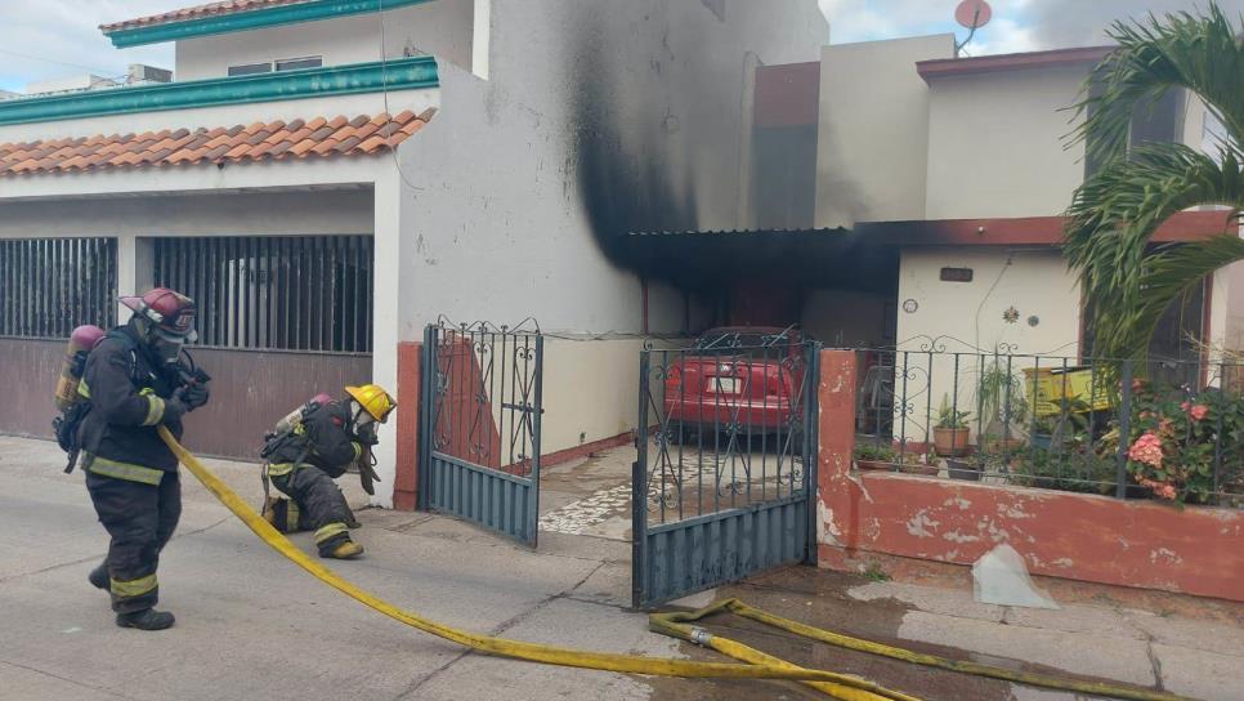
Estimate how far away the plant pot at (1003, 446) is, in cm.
595.7
